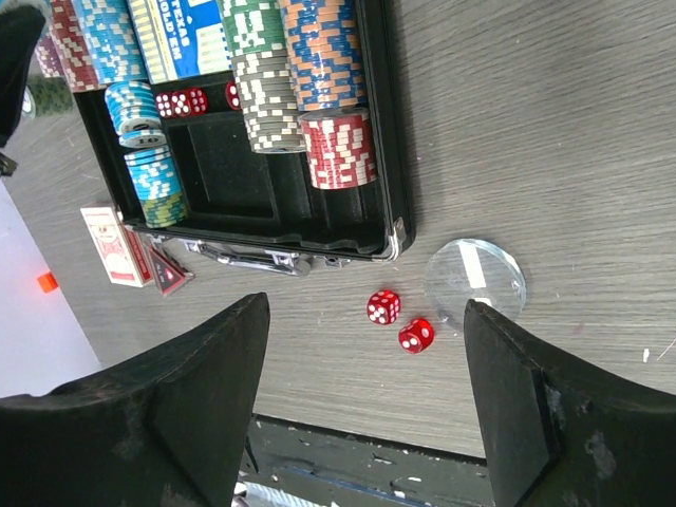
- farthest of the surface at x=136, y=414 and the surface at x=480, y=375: the surface at x=480, y=375
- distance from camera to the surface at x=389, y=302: 31.2 cm
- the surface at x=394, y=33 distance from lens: 24.5 cm
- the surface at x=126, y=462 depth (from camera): 6.6 cm
